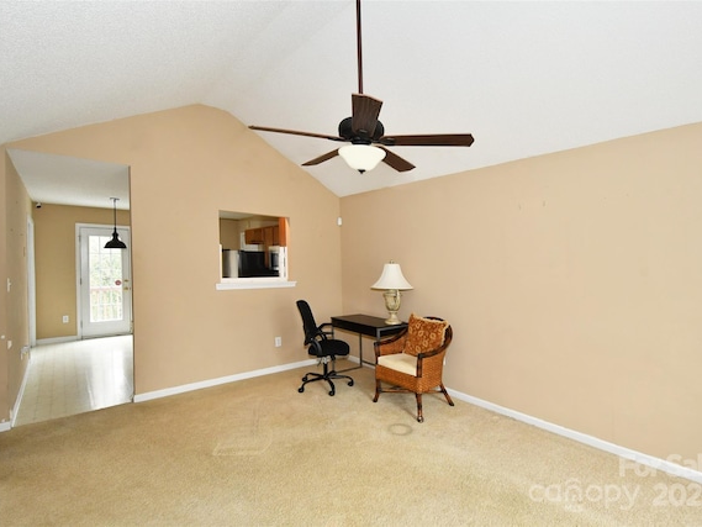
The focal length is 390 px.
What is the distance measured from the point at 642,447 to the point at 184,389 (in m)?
4.15

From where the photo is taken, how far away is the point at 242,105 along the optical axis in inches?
168

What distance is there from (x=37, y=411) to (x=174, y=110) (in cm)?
331

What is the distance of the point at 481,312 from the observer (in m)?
3.75

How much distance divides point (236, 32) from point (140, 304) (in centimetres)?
275

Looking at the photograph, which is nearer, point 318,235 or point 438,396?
point 438,396

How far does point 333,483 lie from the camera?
2482mm

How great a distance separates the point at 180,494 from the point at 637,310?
3.27 metres

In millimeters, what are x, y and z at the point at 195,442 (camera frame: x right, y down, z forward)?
(-1224, 1410, 3045)

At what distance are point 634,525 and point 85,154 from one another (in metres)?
4.99

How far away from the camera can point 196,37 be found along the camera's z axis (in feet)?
8.25

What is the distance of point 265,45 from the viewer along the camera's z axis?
9.95 ft

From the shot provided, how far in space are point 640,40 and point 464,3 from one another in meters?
0.98

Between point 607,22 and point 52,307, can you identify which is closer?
point 607,22

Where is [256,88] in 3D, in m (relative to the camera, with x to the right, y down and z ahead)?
(-0.95, -1.76, 3.88)

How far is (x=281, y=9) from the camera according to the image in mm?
2573

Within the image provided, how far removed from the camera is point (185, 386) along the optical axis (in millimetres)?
4226

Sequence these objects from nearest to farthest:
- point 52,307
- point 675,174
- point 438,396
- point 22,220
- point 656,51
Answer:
point 656,51 < point 675,174 < point 438,396 < point 22,220 < point 52,307

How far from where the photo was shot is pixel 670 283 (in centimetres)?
256

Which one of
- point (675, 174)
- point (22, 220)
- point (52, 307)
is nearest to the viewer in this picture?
point (675, 174)

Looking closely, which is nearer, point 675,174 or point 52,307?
point 675,174

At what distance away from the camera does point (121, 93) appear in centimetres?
307

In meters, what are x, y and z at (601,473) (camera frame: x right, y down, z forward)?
(1.67, 1.40, 2.57)
